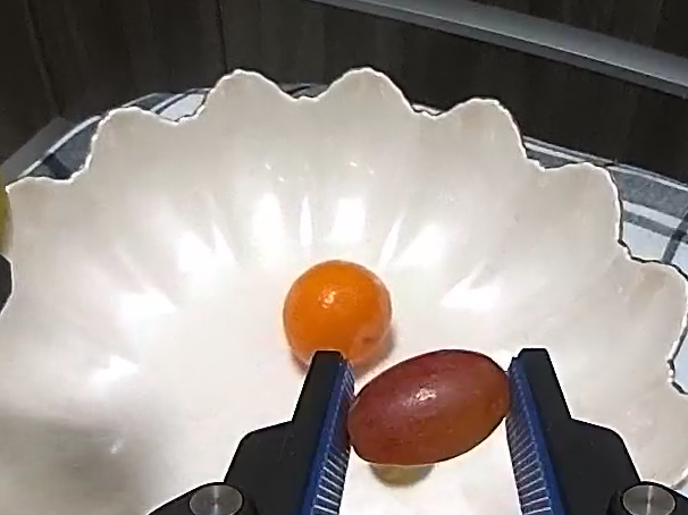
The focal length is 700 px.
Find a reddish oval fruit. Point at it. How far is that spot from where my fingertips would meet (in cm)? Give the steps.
Where the fingertips would meet: at (434, 376), depth ≈ 12.9 cm
Reddish oval fruit: at (434, 406), depth ≈ 11.0 cm
Ahead = object depth - fingertip depth = 11.0 - 12.9 = -1.9 cm
Right of the fingertips ≈ 0.0 cm
Down from the fingertips ≈ 0.0 cm
Total distance = sqrt(ahead^2 + right^2 + down^2) = sqrt((-1.9)^2 + 0.0^2 + 0.0^2) = 1.9 cm
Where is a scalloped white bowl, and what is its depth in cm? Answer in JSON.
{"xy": [132, 355], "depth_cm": 27.8}
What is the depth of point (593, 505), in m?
0.08
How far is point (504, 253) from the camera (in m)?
0.31
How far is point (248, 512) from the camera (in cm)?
7.6
